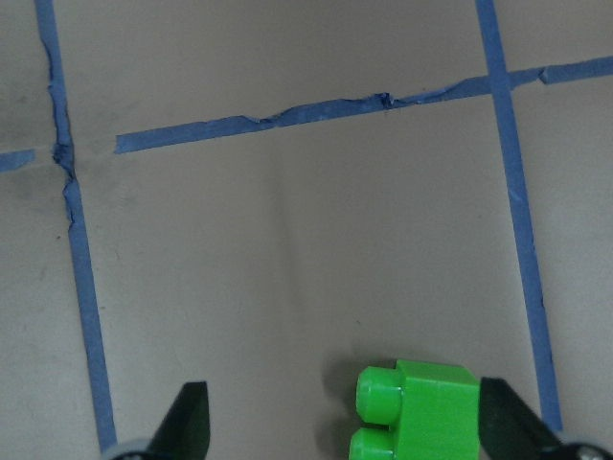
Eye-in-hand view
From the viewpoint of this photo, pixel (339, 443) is 0.243 meters away.
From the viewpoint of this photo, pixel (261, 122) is 0.243 meters away.
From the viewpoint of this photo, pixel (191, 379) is 0.245 meters away.
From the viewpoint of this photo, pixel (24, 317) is 0.248 meters away.
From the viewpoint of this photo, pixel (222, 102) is 0.244 meters away.
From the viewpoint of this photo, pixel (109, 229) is 0.246 meters away.
